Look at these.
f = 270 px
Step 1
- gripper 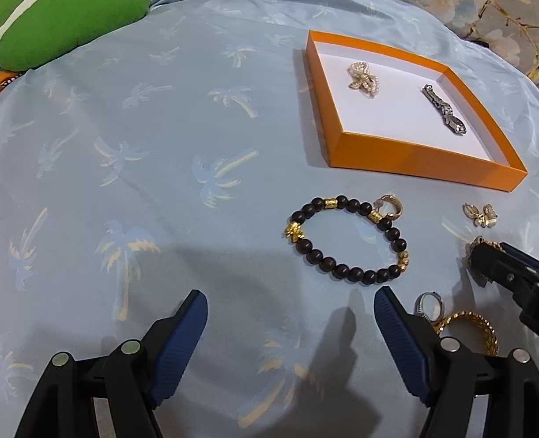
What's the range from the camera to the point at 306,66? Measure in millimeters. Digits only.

266

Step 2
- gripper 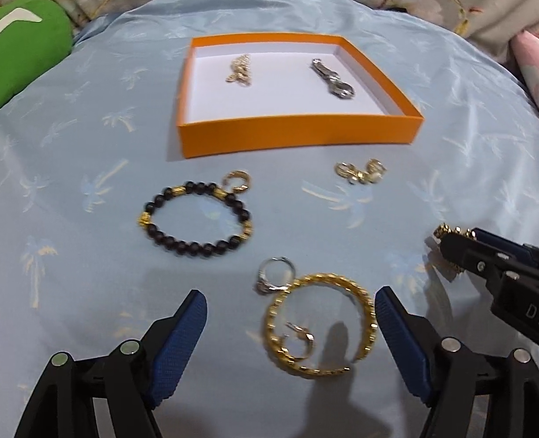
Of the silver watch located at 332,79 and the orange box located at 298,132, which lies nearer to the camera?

orange box

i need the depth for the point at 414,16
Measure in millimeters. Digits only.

447

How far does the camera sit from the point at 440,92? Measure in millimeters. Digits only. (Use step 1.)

281

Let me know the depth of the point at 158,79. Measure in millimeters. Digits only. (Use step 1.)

231

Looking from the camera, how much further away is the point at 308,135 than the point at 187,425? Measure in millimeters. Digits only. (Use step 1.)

105

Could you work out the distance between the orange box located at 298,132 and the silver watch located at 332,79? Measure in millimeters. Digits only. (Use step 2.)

126

